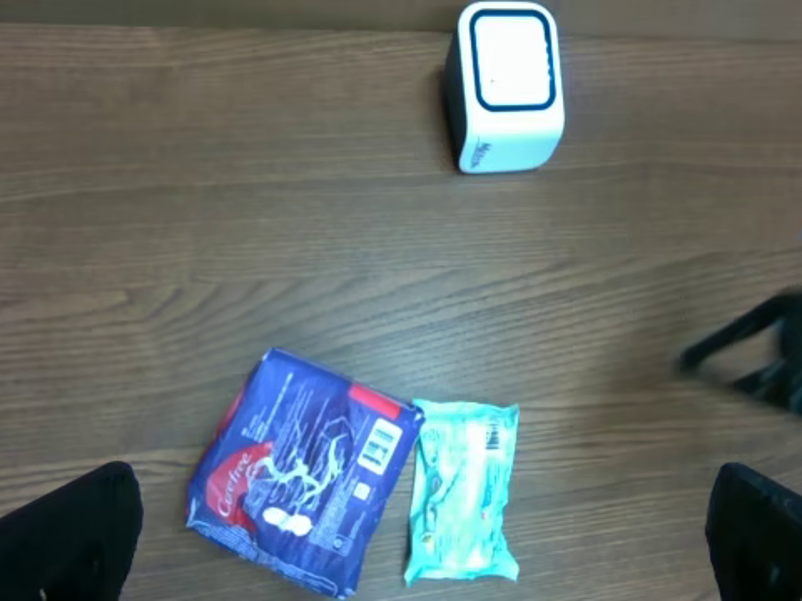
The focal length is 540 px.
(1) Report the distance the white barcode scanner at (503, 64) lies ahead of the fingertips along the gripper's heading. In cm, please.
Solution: 42.0 centimetres
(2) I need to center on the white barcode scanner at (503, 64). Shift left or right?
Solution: right
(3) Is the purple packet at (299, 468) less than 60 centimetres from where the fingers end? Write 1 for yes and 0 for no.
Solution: 1
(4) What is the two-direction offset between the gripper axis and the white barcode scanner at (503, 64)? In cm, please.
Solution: 7.3 centimetres to the right, 5.2 centimetres up
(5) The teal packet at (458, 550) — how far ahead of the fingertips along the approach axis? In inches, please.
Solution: 7.5 inches
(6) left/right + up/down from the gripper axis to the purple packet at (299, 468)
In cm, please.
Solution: 7.3 centimetres to the left, 17.2 centimetres down
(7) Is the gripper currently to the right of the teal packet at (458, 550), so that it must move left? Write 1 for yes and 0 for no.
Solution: 0
